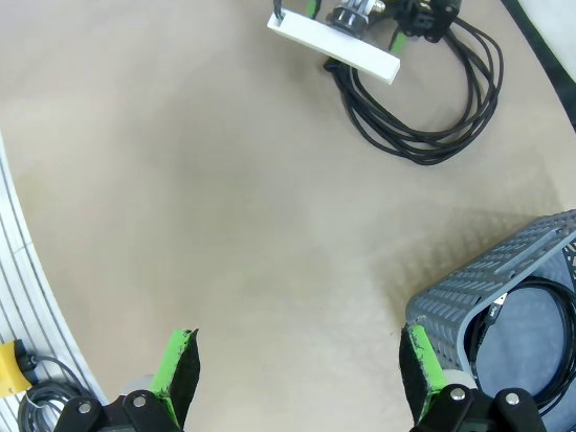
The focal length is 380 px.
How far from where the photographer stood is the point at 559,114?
356 millimetres

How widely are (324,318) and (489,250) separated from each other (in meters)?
0.176

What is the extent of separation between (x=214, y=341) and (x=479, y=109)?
331mm

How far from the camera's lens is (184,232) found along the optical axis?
0.328 m

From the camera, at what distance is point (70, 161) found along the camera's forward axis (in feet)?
1.072

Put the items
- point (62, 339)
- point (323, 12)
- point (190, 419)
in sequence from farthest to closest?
point (62, 339)
point (323, 12)
point (190, 419)

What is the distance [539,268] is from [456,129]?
0.576 ft

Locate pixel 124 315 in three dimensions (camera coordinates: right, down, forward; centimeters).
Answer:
(-15.2, 9.1, 32.0)

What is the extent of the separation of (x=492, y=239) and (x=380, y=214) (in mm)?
123

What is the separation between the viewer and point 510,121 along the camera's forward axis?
351 mm

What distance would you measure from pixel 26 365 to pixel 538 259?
23.82 inches

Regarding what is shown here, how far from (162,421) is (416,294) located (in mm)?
294

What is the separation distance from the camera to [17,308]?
0.445 metres

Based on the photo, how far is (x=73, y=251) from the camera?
1.054 feet

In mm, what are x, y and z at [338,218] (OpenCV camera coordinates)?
(45, 2, 335)

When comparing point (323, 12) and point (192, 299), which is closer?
point (192, 299)

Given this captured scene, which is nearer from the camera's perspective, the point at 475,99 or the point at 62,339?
the point at 475,99

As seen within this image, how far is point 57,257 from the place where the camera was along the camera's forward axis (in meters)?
0.320

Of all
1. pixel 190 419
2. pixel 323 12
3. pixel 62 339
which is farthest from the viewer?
pixel 62 339

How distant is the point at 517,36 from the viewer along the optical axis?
360mm

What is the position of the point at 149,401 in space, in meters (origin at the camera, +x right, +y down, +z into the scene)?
(-0.036, 0.047, 0.085)

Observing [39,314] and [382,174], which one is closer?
[382,174]

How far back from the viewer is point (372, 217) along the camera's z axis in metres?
0.337
